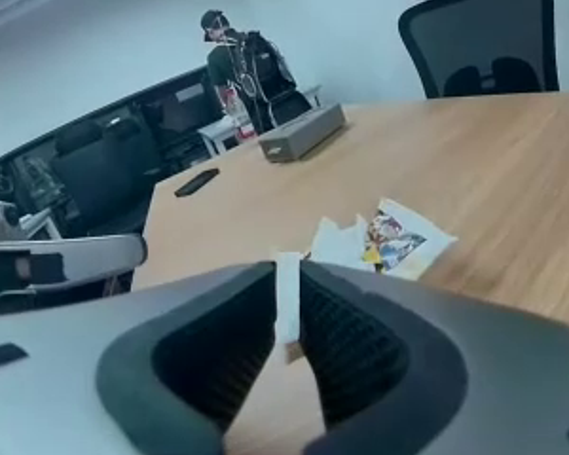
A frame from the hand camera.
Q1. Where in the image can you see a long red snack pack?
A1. I don't see any long red snack pack in this image.

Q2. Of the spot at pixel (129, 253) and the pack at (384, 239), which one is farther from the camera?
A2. The pack at (384, 239)

